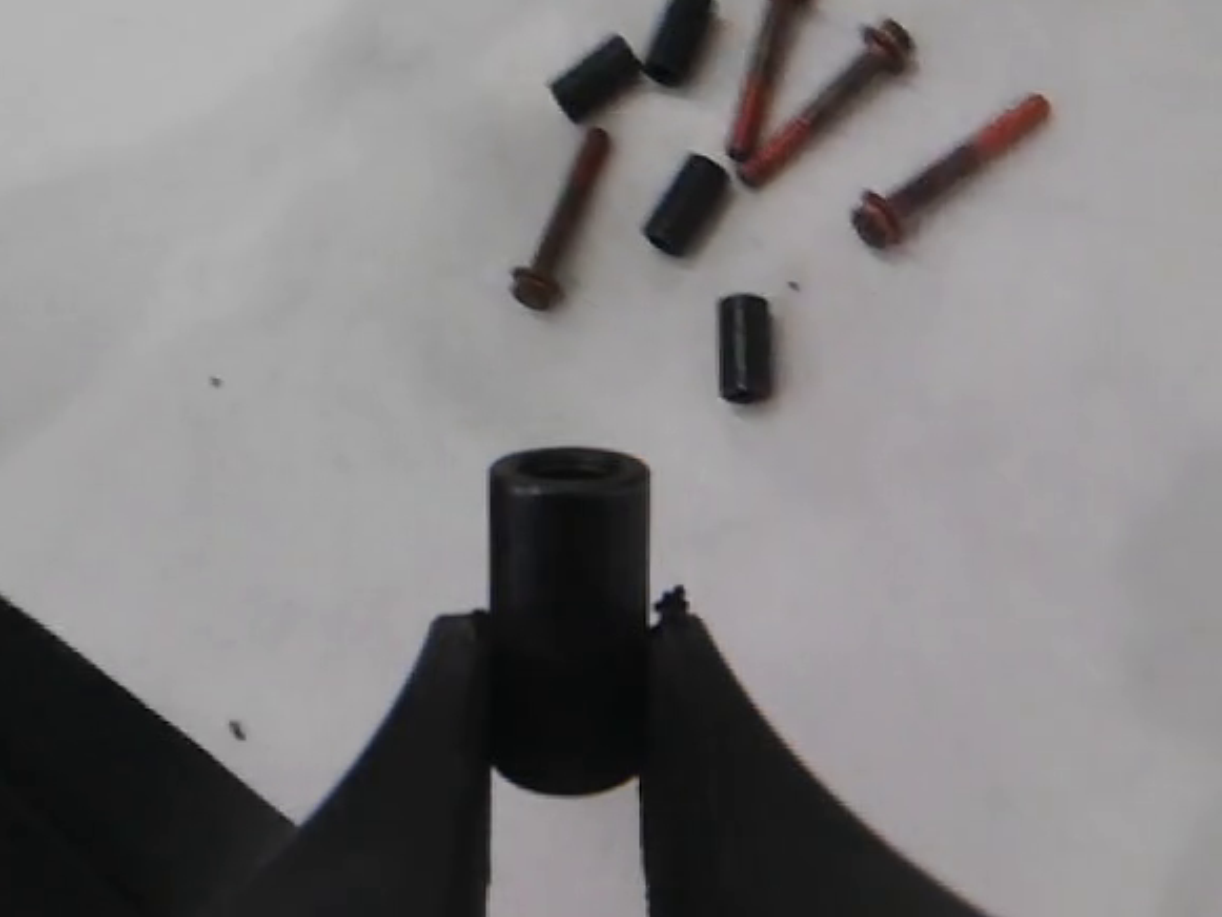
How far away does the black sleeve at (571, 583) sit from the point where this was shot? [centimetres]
10.7 centimetres
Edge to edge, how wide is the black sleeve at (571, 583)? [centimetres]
1.7 centimetres
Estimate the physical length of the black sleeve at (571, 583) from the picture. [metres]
0.037 metres
